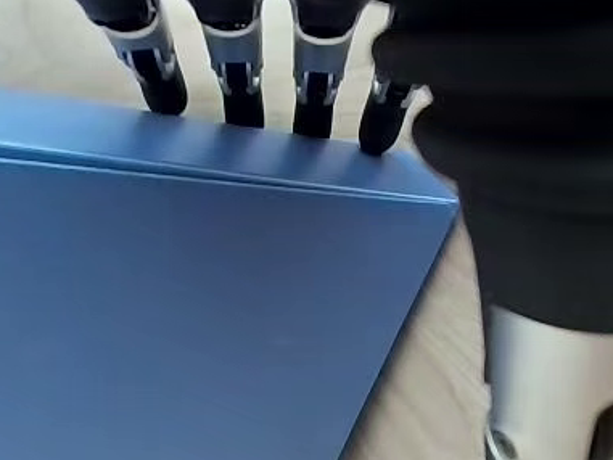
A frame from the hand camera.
How far is pixel column 235, row 283 to pixel column 121, row 29 in cm? No need to be exact. Write numbers in words.

Seven centimetres.

From this vantage point, how far off is pixel column 377, row 274 in cm? No need to be exact. Write numbers in words.

Seventeen centimetres.

What depth would a depth sensor at the camera report for pixel column 148, row 5 in cm? No need to be exact. Write numbers in words.

Twelve centimetres.

What distance separates pixel column 206, row 351 from the camera in cm? No need to be exact. Write numbers in words.

Seventeen centimetres.

I'm trying to figure out if pixel column 235, row 283 or pixel column 121, row 29 is closer to the camera. Which?

Pixel column 121, row 29.

I need the actual distance from pixel column 377, row 274 to pixel column 148, row 5, not the on-screen one. Use cm. No need to be exact. Write numbers in words.

Ten centimetres.

